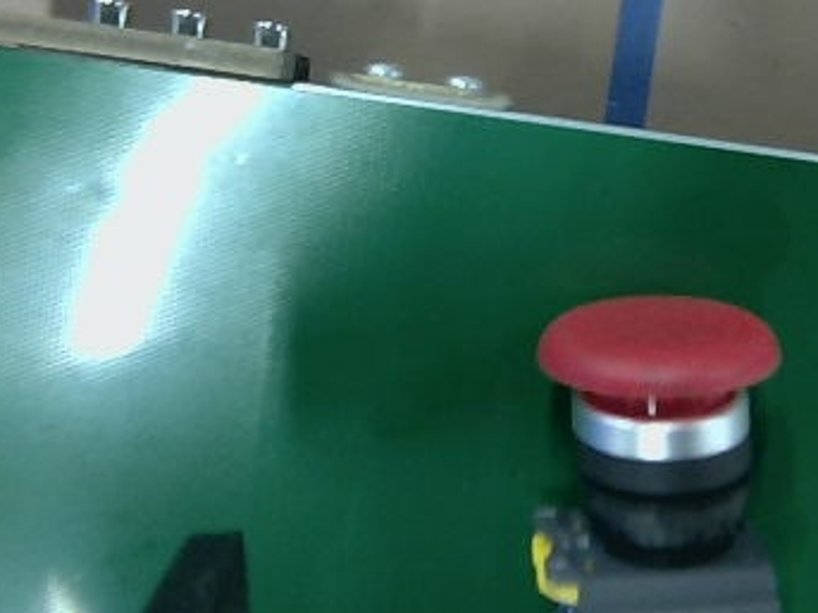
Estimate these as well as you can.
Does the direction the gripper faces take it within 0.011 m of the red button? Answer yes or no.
No
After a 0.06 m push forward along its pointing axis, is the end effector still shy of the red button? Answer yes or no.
No
